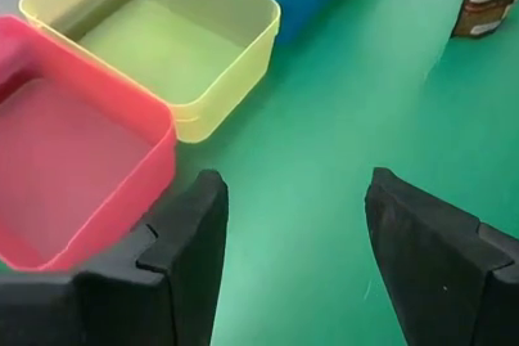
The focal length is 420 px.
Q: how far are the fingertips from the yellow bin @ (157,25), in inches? 13.1 inches
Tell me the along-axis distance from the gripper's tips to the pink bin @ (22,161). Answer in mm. 196 millimeters
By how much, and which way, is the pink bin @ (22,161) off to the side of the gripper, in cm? 19.5 centimeters left
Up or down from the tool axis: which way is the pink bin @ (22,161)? down
